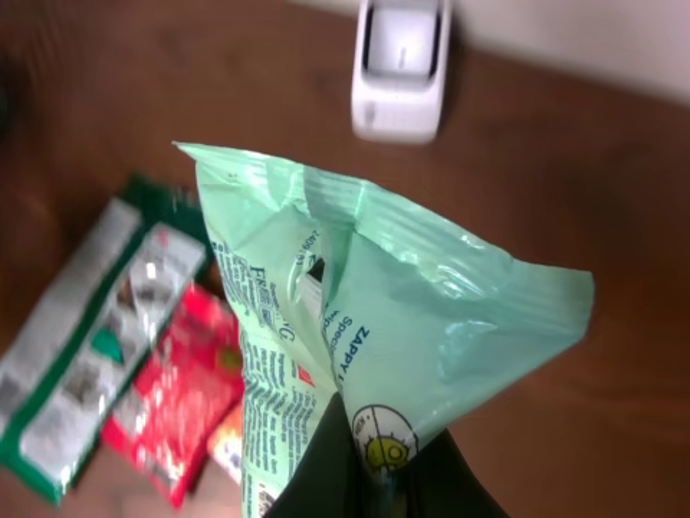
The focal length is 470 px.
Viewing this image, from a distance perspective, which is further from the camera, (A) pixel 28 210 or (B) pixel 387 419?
(A) pixel 28 210

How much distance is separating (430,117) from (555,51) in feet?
0.576

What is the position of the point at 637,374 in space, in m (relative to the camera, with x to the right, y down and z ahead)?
(0.270, 0.107, 0.414)

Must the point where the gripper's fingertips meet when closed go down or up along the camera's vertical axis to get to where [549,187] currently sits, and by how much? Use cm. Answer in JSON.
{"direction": "up", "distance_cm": 10.8}

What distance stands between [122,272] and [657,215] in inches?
21.12

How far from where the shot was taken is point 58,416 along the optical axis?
1.459 feet

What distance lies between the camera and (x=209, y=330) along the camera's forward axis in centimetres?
44.1

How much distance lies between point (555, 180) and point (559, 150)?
3.5cm

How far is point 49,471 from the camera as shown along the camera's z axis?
43.2 centimetres

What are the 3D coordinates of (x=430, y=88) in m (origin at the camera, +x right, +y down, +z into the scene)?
(0.082, -0.161, 0.436)

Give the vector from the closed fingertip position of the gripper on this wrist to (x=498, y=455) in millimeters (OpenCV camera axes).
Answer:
(132, 141, 315)

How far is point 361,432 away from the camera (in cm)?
7.2

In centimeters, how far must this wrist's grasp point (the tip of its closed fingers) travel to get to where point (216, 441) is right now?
36.1

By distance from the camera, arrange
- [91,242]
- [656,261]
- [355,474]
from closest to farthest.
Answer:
1. [355,474]
2. [656,261]
3. [91,242]

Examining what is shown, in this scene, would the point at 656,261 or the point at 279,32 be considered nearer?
the point at 656,261

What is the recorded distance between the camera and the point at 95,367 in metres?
0.448

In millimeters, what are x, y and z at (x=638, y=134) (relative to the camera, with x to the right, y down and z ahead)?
(312, -132, 473)

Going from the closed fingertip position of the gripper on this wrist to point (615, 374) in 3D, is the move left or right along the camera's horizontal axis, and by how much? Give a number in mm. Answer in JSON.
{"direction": "right", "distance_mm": 245}

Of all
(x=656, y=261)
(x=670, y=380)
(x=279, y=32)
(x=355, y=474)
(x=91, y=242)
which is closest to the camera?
(x=355, y=474)

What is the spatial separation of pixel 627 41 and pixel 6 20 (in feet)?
2.360

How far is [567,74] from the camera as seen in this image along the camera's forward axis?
19.64 inches

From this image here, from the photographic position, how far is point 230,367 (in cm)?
42.2

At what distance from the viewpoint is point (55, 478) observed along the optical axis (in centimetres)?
42.9

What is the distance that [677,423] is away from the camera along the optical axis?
400mm

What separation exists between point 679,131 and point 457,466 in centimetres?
55.4

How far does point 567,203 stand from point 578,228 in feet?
0.091

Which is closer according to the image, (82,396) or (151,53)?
(82,396)
